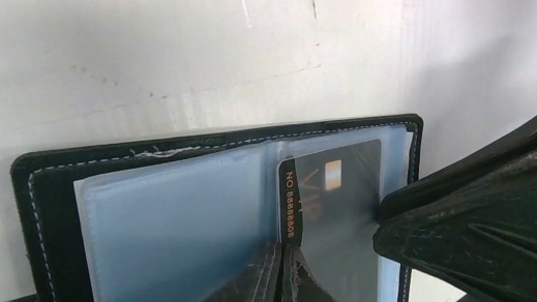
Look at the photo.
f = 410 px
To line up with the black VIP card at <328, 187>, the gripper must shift right.
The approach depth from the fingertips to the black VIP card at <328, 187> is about 0.026 m.
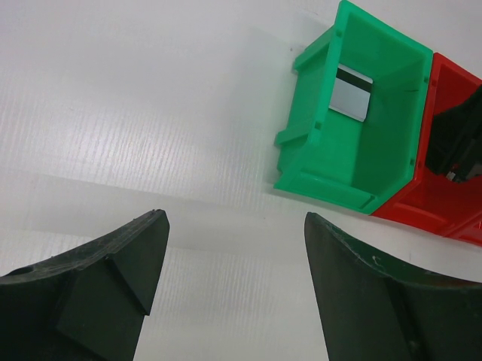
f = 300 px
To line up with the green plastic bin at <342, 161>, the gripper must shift right.
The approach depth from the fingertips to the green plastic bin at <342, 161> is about 0.163 m.
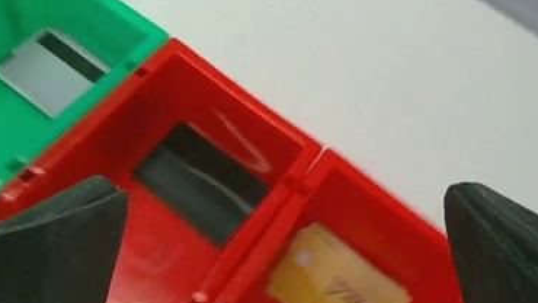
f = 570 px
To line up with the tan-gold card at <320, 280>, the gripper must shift right.
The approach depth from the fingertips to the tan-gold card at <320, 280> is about 0.084 m.
